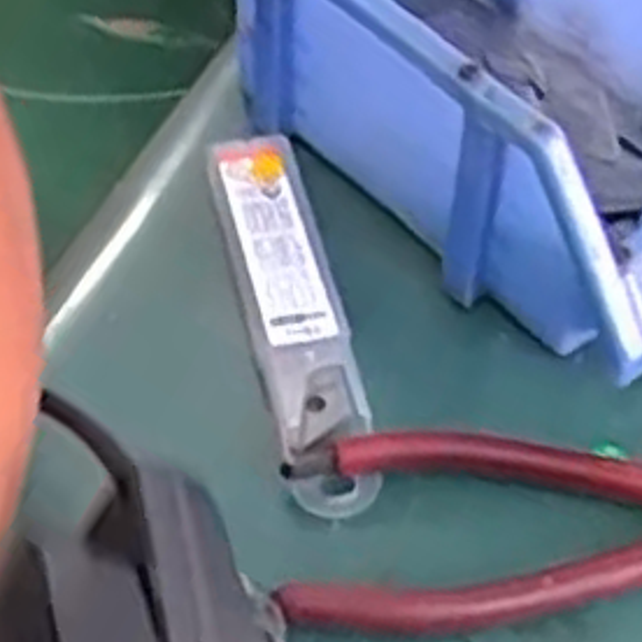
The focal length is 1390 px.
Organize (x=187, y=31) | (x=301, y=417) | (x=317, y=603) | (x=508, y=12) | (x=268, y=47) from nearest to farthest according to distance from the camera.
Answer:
(x=317, y=603) → (x=301, y=417) → (x=268, y=47) → (x=508, y=12) → (x=187, y=31)

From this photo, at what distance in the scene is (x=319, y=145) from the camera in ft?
1.42

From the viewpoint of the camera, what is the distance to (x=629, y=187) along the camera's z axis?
1.424 ft

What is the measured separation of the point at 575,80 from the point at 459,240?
0.12 metres

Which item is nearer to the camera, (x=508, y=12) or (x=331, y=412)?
(x=331, y=412)

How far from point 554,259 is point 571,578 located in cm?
8.3

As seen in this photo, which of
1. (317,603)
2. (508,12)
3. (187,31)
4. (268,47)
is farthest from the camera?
(187,31)

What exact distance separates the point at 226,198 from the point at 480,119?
9.5 cm

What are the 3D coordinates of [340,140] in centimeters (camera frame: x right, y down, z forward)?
(0.6, -5.5, 42.5)

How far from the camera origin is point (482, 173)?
0.36 meters

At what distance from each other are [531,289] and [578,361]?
0.03m

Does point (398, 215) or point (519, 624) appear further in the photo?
point (398, 215)

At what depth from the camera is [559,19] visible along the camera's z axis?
47.0 cm

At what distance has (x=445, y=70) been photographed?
355mm

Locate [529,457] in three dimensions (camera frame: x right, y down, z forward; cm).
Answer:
(5.3, 3.5, 35.2)

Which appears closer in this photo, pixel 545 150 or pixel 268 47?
pixel 545 150

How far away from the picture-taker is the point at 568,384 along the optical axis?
1.244 feet

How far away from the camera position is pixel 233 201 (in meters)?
0.41

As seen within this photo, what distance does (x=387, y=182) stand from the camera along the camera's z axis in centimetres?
42.3

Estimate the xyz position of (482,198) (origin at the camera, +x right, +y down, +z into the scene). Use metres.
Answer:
(0.043, -0.032, 0.364)

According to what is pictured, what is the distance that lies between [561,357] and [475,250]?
0.04 metres

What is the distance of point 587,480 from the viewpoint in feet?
1.16

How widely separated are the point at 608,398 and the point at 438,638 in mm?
86
